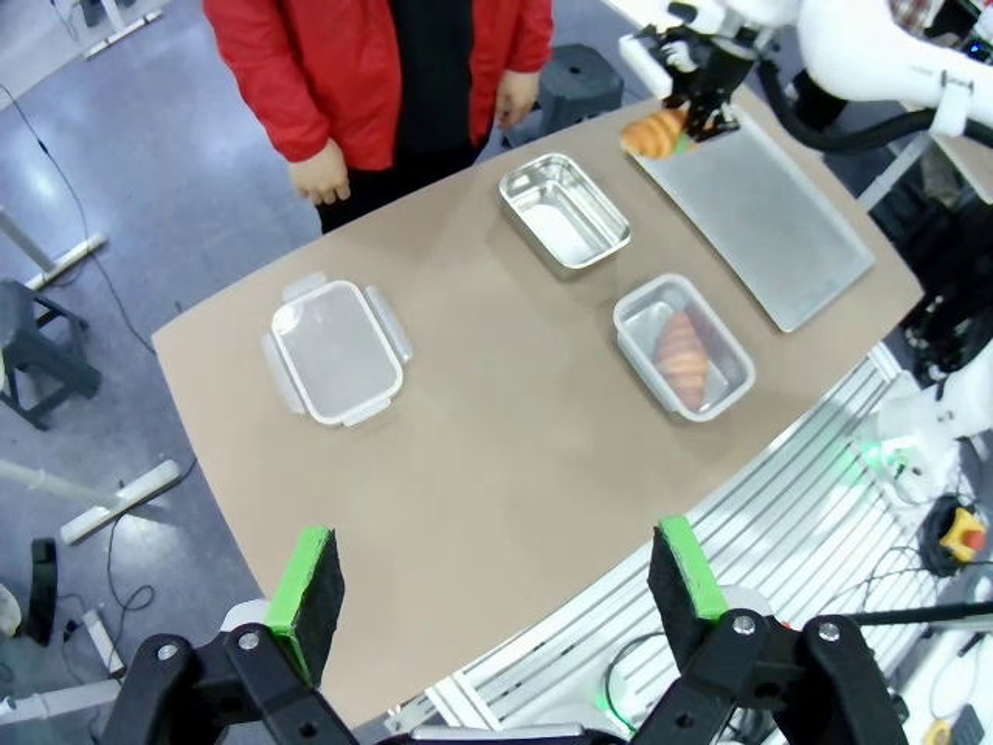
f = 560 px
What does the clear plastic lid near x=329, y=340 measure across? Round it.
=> 0.14 m
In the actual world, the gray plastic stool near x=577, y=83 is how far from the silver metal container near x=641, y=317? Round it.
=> Around 1.17 m, point to point.
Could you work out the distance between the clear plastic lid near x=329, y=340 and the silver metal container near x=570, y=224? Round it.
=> They're about 0.39 m apart.
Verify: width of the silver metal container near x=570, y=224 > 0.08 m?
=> Yes
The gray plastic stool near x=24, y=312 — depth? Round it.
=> Estimated at 1.22 m.
